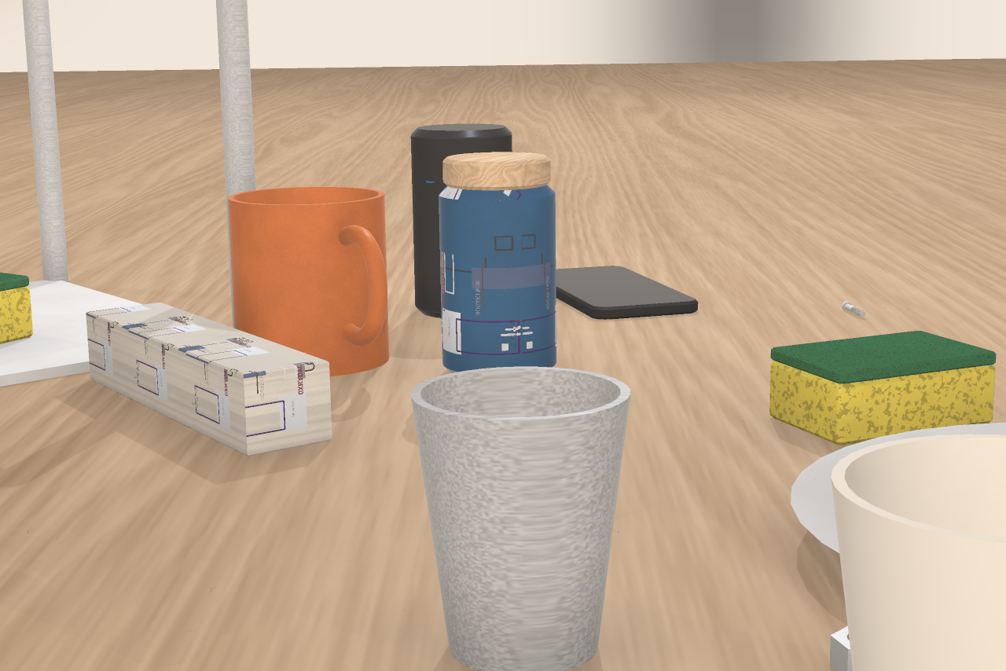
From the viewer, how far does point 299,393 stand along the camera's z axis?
2.387ft

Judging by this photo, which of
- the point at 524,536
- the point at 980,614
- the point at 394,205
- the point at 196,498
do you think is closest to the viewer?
the point at 980,614

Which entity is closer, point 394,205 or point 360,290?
point 360,290

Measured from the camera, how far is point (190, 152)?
2228mm

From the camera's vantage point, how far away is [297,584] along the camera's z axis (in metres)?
0.558

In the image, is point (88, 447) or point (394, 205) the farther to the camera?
point (394, 205)

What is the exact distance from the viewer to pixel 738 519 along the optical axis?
0.621m

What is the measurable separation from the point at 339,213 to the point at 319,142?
4.999 feet

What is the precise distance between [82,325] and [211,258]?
0.299 meters

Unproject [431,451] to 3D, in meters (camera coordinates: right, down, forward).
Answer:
(-0.022, 0.035, 0.471)

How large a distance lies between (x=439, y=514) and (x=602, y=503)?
49 mm

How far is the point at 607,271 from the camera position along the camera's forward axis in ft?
3.761

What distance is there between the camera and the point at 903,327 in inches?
38.52

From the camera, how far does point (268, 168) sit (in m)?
1.987

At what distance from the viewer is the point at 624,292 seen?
106.2cm

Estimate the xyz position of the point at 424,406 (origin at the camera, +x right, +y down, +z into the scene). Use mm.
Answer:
(-23, 21, 468)

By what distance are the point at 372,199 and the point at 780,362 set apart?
0.251 meters
